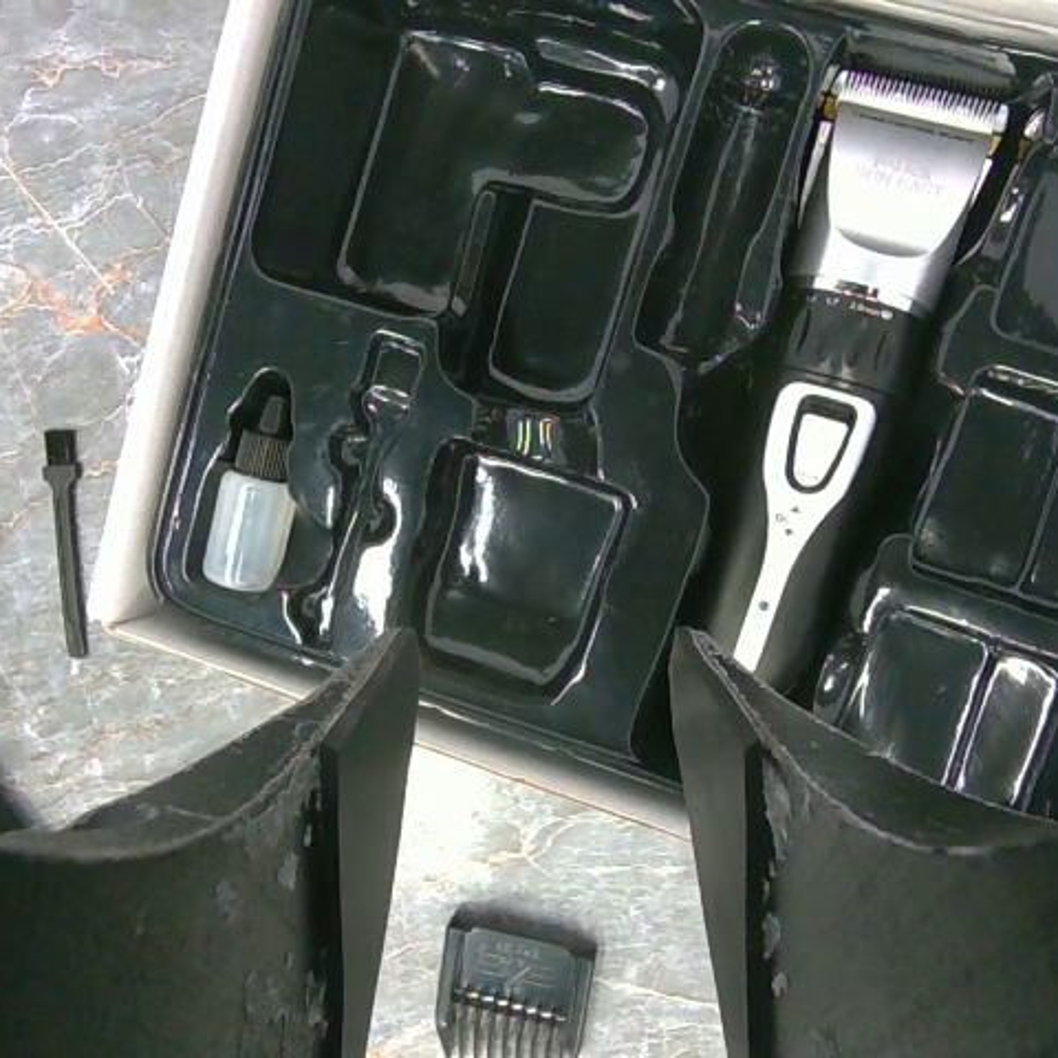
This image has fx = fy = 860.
If a waterline drawn on the image rose steadily from its bottom edge, which of the bottle at (x=254, y=512) or the clipper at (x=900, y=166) would it reach last?
(1) the clipper
(2) the bottle
Answer: 1
Which side of the clipper, left or right from the camera's view, can a gripper come in from sideways with no risk of bumping the bottle at (x=254, y=512)?
(1) left
(2) right
Answer: 2
Someone facing the camera is told to glance toward the clipper. With 12 o'clock straight ahead, should they glance nearer 3 o'clock or 9 o'clock?
(1) 3 o'clock
(2) 9 o'clock
Answer: 2
Reading the picture upward from its lower edge, which comes last, the clipper or the bottle at (x=254, y=512)?
(1) the clipper
(2) the bottle
Answer: 1
